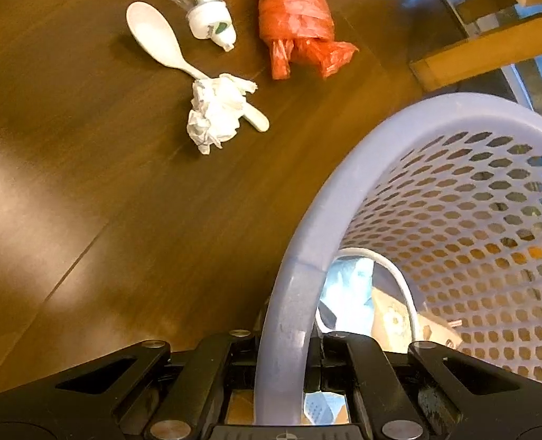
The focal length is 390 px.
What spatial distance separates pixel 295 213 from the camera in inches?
13.34

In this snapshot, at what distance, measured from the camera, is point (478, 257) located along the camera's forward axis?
9.01 inches

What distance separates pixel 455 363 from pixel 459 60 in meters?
0.506

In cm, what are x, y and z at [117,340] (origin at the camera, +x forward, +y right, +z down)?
(23.4, -9.9, 7.6)

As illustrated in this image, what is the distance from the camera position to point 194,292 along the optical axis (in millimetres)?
272

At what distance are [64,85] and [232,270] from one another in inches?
7.11

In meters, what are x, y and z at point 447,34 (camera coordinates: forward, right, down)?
(0.641, 0.331, -0.351)

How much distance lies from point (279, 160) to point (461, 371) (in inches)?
10.94

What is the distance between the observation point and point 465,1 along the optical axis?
684 mm

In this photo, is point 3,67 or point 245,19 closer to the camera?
point 3,67

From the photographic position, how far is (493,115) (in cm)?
13.4

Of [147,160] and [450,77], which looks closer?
[147,160]

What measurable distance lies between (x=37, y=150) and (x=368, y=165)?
0.208 metres

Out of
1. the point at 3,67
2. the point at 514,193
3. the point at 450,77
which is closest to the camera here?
the point at 514,193

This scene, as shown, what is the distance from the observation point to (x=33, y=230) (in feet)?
0.699

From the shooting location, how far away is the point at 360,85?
429 mm

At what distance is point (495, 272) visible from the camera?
0.227m

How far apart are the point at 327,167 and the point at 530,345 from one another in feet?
0.777

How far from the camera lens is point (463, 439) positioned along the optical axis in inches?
1.98

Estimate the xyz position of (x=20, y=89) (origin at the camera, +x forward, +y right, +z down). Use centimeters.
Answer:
(21.5, -16.4, -8.6)

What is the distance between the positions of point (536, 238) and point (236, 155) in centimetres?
22.4

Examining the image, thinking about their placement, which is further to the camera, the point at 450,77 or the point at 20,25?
the point at 450,77

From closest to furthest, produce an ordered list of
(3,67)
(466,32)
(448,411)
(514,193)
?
(448,411) → (514,193) → (3,67) → (466,32)
